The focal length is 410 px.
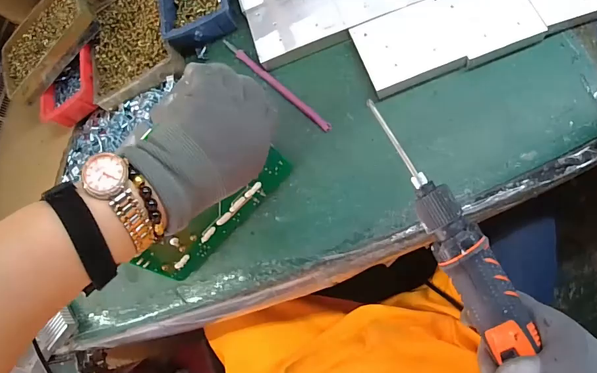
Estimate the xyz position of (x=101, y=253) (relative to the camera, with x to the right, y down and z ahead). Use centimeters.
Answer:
(-12.2, 4.2, 22.7)

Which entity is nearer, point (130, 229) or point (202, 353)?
point (130, 229)

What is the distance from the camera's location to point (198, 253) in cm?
43.7

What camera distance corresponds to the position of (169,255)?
416 millimetres

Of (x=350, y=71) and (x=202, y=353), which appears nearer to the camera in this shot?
(x=350, y=71)

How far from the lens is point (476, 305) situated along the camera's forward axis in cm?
26.7

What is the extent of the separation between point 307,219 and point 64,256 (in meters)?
0.266

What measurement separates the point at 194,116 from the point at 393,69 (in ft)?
0.779

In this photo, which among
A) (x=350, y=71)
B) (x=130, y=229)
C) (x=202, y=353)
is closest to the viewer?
(x=130, y=229)

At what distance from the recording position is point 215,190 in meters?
0.284

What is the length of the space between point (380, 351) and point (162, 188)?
1.147ft

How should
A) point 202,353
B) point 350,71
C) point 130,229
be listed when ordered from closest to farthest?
point 130,229, point 350,71, point 202,353

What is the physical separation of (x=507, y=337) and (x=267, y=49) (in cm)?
38.6

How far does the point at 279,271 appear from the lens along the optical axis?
425 millimetres

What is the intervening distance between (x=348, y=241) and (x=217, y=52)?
0.966 feet

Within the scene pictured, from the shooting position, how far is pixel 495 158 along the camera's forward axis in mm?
386

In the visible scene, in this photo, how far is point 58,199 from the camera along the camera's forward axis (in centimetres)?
21.3

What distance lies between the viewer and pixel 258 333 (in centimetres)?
56.2

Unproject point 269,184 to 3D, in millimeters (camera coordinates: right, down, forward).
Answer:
(-32, -2, 436)

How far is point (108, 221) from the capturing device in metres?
0.227

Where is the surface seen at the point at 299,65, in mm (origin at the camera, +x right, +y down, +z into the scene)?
(0, -142, 463)

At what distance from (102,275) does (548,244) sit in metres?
0.536
